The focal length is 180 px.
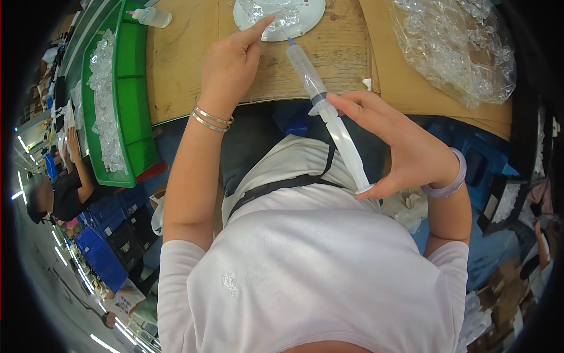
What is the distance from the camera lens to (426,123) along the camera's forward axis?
29.01 inches

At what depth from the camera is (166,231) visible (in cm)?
21.6

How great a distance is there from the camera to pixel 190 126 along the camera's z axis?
0.188 m

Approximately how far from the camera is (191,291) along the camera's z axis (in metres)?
0.130

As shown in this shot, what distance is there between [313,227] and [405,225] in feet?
2.610

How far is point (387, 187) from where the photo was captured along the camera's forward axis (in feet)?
0.521

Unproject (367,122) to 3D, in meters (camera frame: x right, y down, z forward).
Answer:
(0.070, -0.050, 0.147)

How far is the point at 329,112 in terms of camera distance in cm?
17.5

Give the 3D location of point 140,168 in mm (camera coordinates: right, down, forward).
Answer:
(-281, -18, 255)

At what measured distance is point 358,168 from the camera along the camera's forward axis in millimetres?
172

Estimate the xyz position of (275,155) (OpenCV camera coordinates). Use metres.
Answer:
(-0.025, -0.041, 0.332)

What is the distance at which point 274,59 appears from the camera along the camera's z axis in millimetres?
210

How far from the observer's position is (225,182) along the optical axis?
47.5 cm
